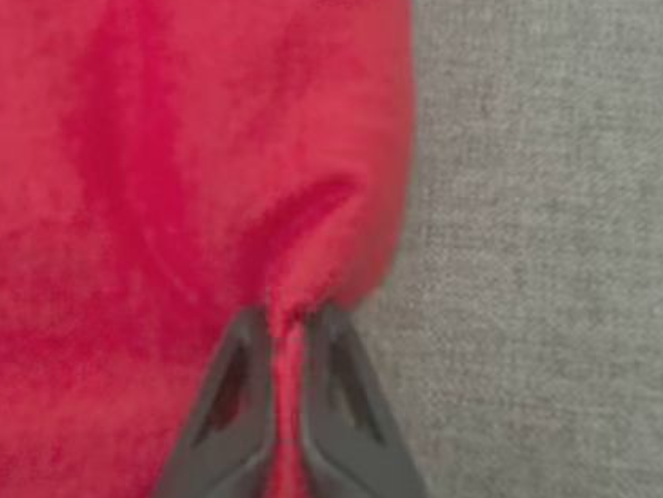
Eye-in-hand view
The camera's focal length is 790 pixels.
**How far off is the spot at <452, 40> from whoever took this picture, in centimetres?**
13.2 centimetres.

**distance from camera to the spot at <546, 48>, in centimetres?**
12.8 centimetres.

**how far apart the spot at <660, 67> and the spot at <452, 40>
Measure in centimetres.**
3.3 centimetres.

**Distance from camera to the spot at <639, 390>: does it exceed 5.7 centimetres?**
Yes.

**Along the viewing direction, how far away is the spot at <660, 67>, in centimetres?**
12.3 centimetres.

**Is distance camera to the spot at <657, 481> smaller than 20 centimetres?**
Yes.

